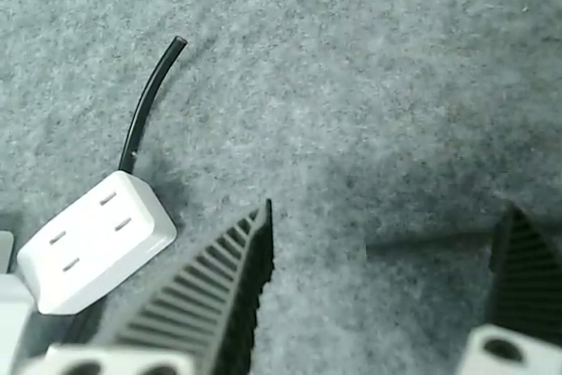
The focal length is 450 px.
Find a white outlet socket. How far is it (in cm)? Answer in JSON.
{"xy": [96, 239], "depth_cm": 14.2}
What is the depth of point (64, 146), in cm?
18.2
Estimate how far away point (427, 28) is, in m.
0.152
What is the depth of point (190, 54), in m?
0.177
